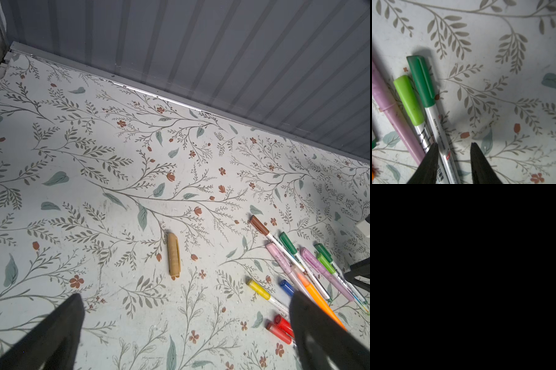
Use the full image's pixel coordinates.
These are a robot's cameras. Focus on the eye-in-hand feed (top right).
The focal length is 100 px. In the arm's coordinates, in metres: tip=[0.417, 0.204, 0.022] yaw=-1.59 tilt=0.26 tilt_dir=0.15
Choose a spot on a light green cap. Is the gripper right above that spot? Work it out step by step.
Light green cap: pixel (408, 98)
Where the gripper would land: (454, 140)
Gap right in the picture ≈ -0.039 m
Gap up in the picture ≈ 0.043 m
Picture right, in the arm's axes = (cos(yaw), sin(yaw)) = (cos(-1.59), sin(-1.59)) = (-0.019, -1.000)
Picture up, in the arm's axes = (-sin(yaw), cos(yaw)) = (1.000, -0.019)
Move = gap right × picture right + gap up × picture up = -0.039 × (-0.019, -1.000) + 0.043 × (1.000, -0.019) = (0.044, 0.038) m
New position = tip + move = (0.417, 0.204) + (0.044, 0.038) = (0.461, 0.242) m
Length of the move = √(0.044² + 0.038²) = 0.058 m
Lined up (within 0.02 m)? 0.058 ≥ 0.02, so no
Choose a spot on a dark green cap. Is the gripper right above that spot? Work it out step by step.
Dark green cap: pixel (421, 79)
Where the gripper would land: (454, 140)
Gap right in the picture ≈ -0.026 m
Gap up in the picture ≈ 0.059 m
Picture right, in the arm's axes = (cos(yaw), sin(yaw)) = (cos(-1.59), sin(-1.59)) = (-0.019, -1.000)
Picture up, in the arm's axes = (-sin(yaw), cos(yaw)) = (1.000, -0.019)
Move = gap right × picture right + gap up × picture up = -0.026 × (-0.019, -1.000) + 0.059 × (1.000, -0.019) = (0.059, 0.025) m
New position = tip + move = (0.417, 0.204) + (0.059, 0.025) = (0.476, 0.229) m
Length of the move = √(0.059² + 0.025²) = 0.064 m
Lined up (within 0.02 m)? 0.064 ≥ 0.02, so no
